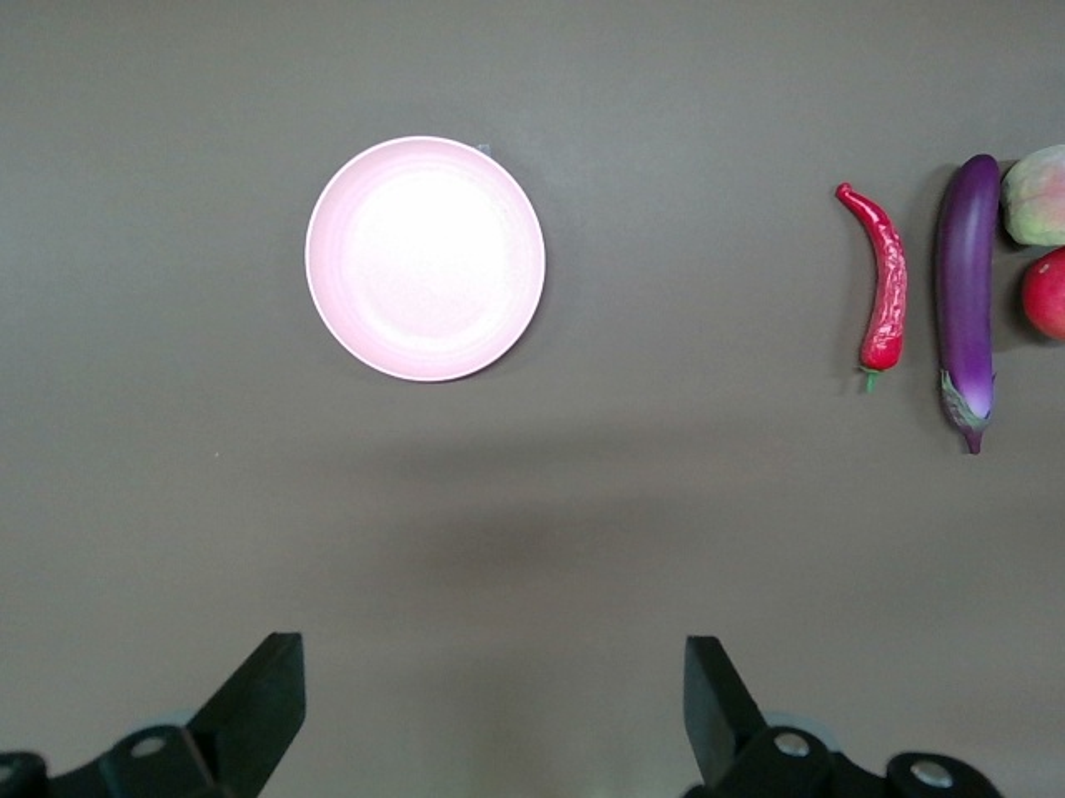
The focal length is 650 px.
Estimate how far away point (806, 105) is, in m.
0.532
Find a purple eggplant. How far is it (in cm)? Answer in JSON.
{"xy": [967, 216], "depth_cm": 51.4}
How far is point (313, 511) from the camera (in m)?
0.590
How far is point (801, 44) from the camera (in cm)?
52.3
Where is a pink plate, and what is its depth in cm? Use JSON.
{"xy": [423, 233], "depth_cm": 54.1}
